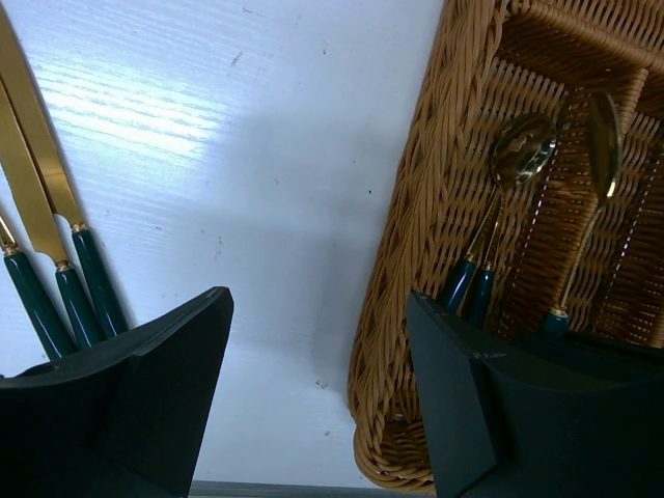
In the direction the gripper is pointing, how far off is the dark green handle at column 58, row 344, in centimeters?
2.0 cm.
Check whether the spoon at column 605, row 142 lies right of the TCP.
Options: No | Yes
Yes
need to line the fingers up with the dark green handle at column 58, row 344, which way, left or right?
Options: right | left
left
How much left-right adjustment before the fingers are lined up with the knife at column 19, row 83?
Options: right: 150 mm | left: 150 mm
left: 150 mm
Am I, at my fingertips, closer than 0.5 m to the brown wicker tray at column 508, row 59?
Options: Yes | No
Yes
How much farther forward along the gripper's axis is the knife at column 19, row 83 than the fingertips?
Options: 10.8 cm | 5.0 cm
10.8 cm
